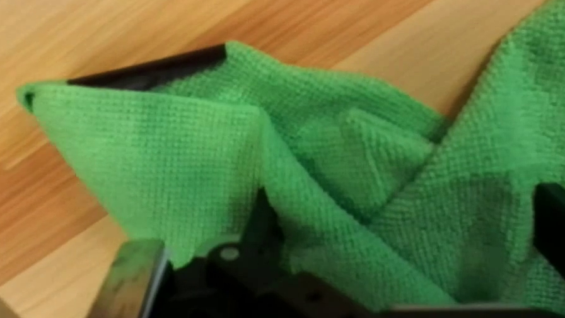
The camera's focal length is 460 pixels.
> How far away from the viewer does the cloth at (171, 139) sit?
15.8 centimetres.
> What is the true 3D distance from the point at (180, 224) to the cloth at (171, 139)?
3.0 centimetres.
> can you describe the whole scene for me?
a textured green cloth lies bunched up on a light wooden surface, with the edge of something dark showing from under it at the upper left. black gripper parts show at the bottom and right edges, close to the cloth. the picture is a little blurry.
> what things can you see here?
a crumpled green cloth, a dark thing partly tucked under it, a wooden surface, and black gripper parts at the edges.
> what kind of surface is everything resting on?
a light wood-grain surface
